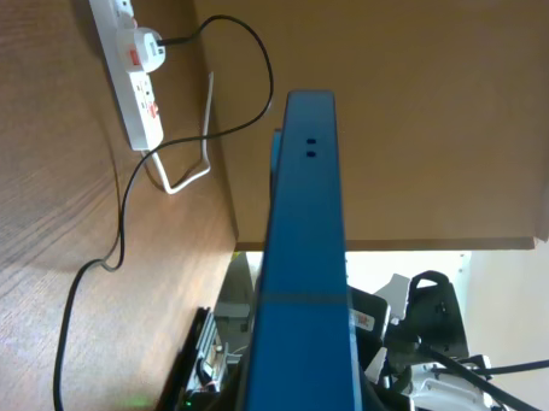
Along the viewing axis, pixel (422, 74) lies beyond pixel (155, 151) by 7.6 in.
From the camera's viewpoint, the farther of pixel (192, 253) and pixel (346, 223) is pixel (346, 223).
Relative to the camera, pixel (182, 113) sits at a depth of 28.7 in.
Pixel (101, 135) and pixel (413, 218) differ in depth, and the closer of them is pixel (101, 135).
